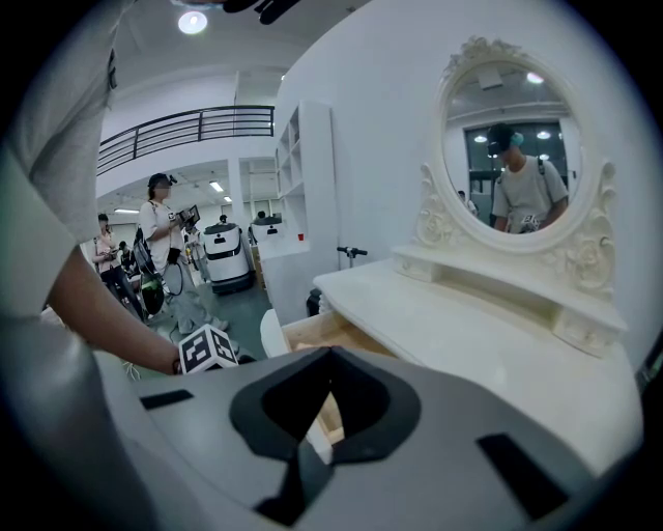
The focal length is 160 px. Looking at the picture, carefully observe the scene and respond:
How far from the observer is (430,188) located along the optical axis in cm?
48.1

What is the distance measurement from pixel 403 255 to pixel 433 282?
0.139 m

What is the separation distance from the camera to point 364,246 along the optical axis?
3.071 feet

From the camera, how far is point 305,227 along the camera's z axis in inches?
64.14

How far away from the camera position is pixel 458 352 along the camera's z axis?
8.39 inches

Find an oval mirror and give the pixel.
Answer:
(510, 166)

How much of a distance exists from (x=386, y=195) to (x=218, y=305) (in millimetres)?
2388

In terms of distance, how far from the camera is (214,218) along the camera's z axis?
3370 mm

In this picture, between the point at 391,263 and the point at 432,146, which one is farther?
the point at 391,263

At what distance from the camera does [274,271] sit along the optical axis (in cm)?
105.7

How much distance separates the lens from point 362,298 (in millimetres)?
432

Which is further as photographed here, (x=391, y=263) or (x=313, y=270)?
(x=313, y=270)

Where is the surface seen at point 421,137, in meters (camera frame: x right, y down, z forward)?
(0.353, -0.513, 0.463)

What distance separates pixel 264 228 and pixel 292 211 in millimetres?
898

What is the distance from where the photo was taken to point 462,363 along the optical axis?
0.622ft

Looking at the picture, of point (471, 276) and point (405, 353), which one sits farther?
point (471, 276)

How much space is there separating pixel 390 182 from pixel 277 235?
188.3cm

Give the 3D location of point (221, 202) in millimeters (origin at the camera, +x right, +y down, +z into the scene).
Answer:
(-2848, -1655, 3366)
